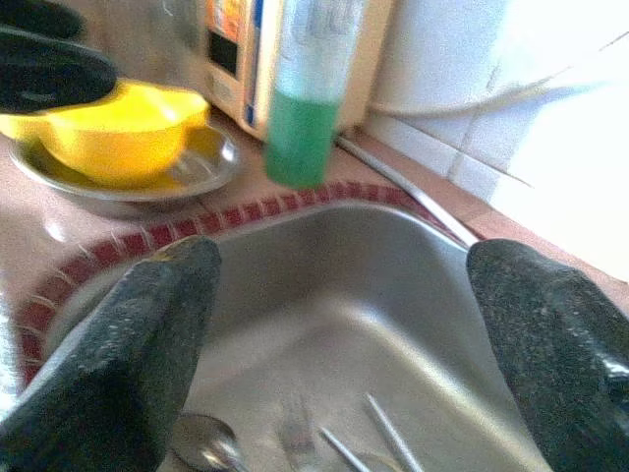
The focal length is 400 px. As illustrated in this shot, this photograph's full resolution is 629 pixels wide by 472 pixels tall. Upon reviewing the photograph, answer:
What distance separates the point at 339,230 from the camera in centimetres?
39.4

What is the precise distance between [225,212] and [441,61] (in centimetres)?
27.9

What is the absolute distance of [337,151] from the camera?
0.445m

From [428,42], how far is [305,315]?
31.8 cm

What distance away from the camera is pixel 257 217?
330mm

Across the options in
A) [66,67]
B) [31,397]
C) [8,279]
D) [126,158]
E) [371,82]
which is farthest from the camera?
[371,82]

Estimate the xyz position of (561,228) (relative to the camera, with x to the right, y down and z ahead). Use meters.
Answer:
(0.227, -0.002, 0.361)

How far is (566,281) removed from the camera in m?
0.070

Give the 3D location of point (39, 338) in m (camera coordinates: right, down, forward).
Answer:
(-0.137, 0.054, 0.195)

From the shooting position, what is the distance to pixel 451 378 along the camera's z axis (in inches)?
15.16

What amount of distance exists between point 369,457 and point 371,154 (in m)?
0.294

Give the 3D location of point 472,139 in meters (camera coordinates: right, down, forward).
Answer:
(0.162, -0.094, 0.407)

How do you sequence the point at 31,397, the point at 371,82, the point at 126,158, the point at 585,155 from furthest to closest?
the point at 371,82 → the point at 585,155 → the point at 126,158 → the point at 31,397

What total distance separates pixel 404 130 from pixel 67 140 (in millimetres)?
341

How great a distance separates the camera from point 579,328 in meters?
0.062

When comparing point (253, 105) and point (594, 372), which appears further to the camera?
point (253, 105)

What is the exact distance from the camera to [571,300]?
66 mm

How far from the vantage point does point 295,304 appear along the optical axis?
16.47 inches

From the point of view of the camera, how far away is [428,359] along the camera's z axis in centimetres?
39.9

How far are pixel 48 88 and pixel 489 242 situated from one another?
165 millimetres

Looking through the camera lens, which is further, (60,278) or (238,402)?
(238,402)

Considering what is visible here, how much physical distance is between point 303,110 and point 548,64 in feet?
0.712

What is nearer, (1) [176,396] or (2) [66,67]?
(1) [176,396]
